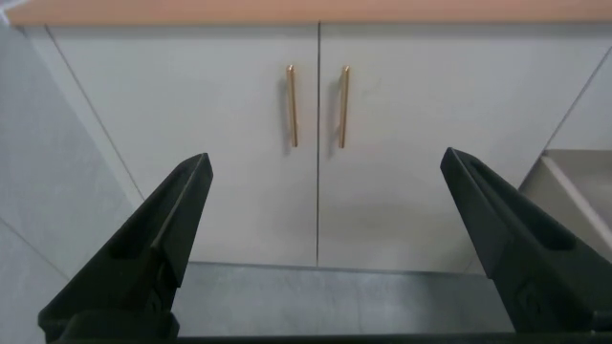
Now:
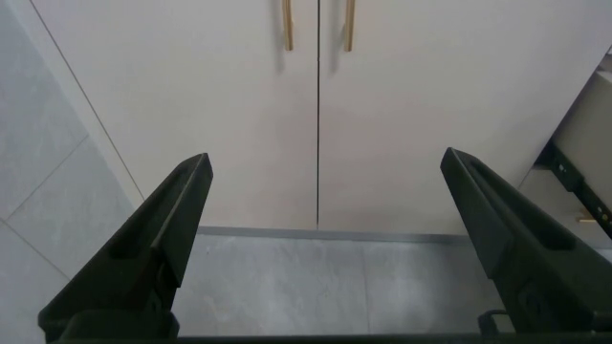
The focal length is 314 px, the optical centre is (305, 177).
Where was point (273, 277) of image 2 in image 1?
[278, 306]
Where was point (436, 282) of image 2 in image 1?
[421, 311]
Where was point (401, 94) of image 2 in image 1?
[385, 171]
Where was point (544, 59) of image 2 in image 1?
[500, 151]
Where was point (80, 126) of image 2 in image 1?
[118, 190]
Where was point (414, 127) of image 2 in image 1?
[398, 194]
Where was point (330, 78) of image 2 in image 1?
[327, 160]
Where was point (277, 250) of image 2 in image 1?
[281, 280]
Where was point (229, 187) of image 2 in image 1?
[241, 234]
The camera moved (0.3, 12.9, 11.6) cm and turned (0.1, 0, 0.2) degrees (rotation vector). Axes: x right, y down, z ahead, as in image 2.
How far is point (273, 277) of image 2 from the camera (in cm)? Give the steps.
Same point in image 1: (278, 306)
Lens distortion: small
Without the rotation = (278, 306) rotated by (-0.1, 0, -0.2) degrees = (278, 307)
Parallax in y = 307 − 277 = 30 px
Pixels from centre = 307 − 177 = 130 px
Depth = (focal length × move down − pixels from centre × move ahead) ÷ parallax = (314 × 12.9 − 130 × 11.6) ÷ 30 = (4050.6 − 1508) ÷ 30 = 2542.6 ÷ 30 = 84.8 cm
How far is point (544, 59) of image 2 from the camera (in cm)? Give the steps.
Same point in image 1: (500, 151)
Lens distortion: small
Without the rotation = (500, 151) rotated by (-0.1, 0, -0.2) degrees = (500, 151)
Parallax in y = 151 − 59 = 92 px
Pixels from centre = 151 − 177 = -26 px
Depth = (focal length × move down − pixels from centre × move ahead) ÷ parallax = (314 × 12.9 − (-26) × 11.6) ÷ 92 = (4050.6 − (-301.6)) ÷ 92 = 4352.2 ÷ 92 = 47.3 cm
